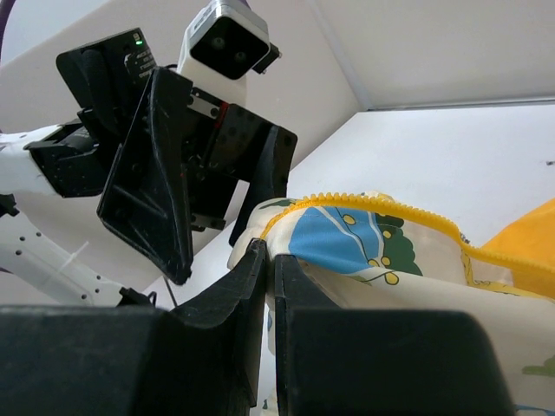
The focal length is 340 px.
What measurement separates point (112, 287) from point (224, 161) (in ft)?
1.250

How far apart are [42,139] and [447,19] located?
0.689 m

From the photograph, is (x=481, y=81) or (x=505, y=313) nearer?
(x=505, y=313)

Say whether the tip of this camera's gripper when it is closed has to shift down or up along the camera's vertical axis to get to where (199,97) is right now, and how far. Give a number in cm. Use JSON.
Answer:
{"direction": "up", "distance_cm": 9.4}

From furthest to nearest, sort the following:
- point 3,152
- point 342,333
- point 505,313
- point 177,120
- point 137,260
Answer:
point 137,260 → point 3,152 → point 177,120 → point 505,313 → point 342,333

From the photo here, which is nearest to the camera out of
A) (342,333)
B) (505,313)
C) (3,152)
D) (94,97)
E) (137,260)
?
(342,333)

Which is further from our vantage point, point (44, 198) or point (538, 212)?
point (44, 198)

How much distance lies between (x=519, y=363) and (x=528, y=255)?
0.958 feet

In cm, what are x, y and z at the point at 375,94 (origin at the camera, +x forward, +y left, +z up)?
(95.5, -25.5, 31.2)

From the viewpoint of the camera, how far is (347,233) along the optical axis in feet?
0.466

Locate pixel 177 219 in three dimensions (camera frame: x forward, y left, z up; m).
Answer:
(0.173, 0.055, -0.007)

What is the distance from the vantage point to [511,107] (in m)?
0.612

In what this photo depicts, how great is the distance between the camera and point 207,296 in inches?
3.39

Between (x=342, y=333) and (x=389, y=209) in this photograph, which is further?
(x=389, y=209)

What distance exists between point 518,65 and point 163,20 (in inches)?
27.98

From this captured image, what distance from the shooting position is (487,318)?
121 mm

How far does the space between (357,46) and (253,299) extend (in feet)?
3.010

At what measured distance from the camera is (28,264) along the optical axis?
1.473 ft

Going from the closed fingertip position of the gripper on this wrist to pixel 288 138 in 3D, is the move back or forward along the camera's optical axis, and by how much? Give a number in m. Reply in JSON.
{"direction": "forward", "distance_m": 0.114}

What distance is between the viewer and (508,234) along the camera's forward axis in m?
0.387

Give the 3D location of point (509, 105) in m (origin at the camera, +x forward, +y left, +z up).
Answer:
(0.637, -0.424, 0.190)

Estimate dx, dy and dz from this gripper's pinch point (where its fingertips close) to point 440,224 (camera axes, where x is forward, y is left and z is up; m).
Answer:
(0.011, -0.079, 0.010)

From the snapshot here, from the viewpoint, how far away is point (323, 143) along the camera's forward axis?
95.9cm

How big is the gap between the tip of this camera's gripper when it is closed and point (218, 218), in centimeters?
12.8

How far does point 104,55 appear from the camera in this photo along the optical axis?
245mm

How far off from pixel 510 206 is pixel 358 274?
1.389 feet

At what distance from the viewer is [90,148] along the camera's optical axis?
28.6 centimetres
